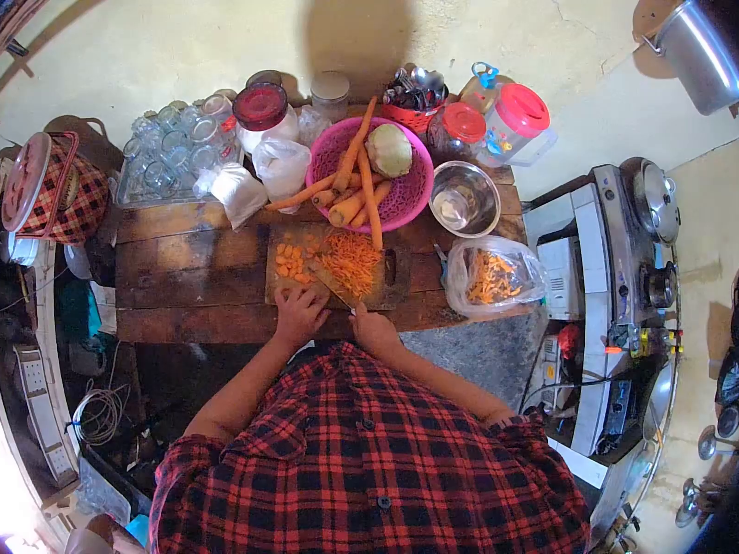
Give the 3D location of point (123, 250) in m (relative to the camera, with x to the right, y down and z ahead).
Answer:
(-0.657, -0.068, 0.550)

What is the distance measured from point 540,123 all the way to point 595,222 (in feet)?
2.849

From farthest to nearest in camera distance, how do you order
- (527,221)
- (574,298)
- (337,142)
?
(527,221) → (574,298) → (337,142)

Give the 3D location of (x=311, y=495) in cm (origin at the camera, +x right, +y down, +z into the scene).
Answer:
(-3.9, 16.2, 16.1)

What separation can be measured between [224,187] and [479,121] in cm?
55.5

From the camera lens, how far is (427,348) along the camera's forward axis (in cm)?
142.9

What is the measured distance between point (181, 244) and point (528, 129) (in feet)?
2.718

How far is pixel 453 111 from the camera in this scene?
52.7 cm

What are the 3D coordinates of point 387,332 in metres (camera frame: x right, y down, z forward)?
(0.034, 0.099, 0.507)

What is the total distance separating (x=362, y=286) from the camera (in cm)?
58.1

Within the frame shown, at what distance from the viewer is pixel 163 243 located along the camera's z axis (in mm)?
564

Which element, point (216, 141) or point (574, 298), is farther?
point (574, 298)

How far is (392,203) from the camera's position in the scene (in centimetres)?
62.7

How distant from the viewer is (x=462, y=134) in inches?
21.61

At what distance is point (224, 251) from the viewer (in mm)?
573

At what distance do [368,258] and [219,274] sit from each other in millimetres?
329

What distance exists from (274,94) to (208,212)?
0.321 metres

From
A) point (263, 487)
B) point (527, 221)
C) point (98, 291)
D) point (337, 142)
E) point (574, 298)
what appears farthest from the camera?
point (527, 221)

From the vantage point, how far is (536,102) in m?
0.458

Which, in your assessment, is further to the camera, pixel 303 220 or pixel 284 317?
pixel 303 220

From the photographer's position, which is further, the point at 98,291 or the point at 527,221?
the point at 527,221

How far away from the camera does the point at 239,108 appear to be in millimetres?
418

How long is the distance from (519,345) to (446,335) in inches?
21.61
